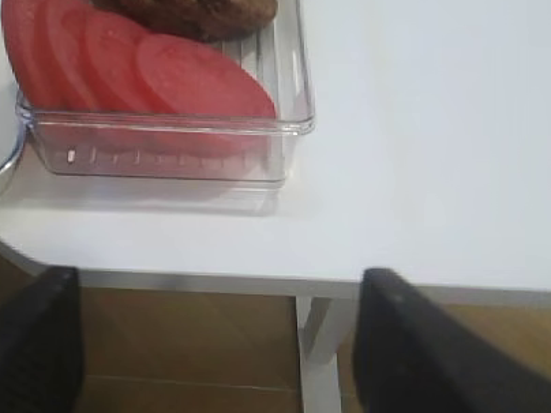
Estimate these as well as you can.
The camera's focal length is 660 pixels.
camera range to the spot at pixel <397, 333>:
103 mm
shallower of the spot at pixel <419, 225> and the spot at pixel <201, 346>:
the spot at pixel <419, 225>
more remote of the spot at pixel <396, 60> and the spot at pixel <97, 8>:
the spot at pixel <396, 60>
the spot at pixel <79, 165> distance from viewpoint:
314 mm
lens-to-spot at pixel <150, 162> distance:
317 mm
